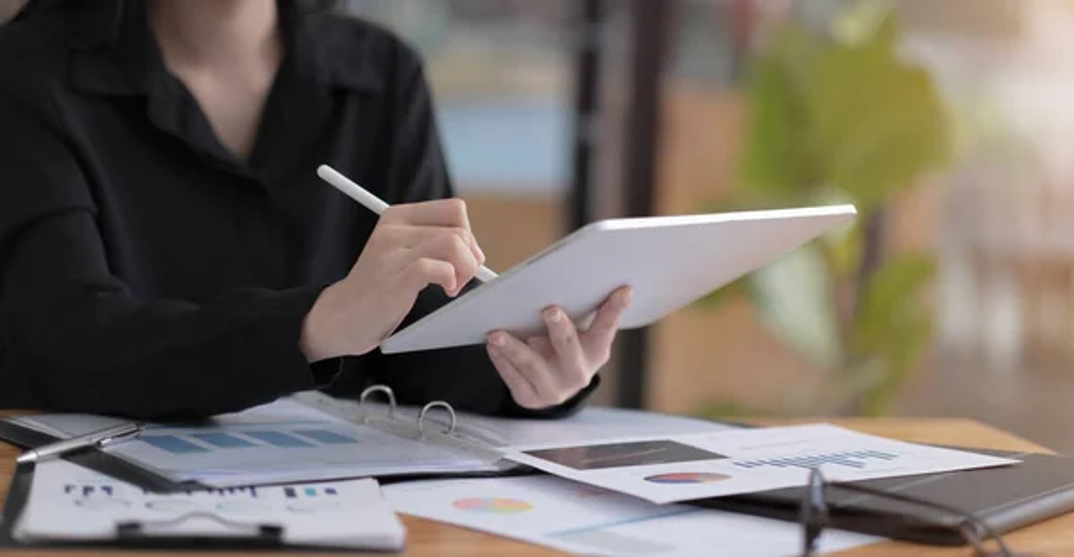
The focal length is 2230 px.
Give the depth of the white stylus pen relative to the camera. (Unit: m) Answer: About 1.33 m
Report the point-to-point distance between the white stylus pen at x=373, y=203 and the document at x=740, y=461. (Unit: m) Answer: About 0.27 m
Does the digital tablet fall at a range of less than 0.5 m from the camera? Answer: No
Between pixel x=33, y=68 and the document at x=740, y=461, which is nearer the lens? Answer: The document at x=740, y=461
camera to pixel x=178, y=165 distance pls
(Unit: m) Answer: About 1.52 m
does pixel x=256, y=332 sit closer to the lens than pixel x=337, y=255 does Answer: Yes
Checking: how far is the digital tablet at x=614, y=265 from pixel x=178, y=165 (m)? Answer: About 0.41 m
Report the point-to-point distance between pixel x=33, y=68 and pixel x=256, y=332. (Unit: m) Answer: About 0.31 m
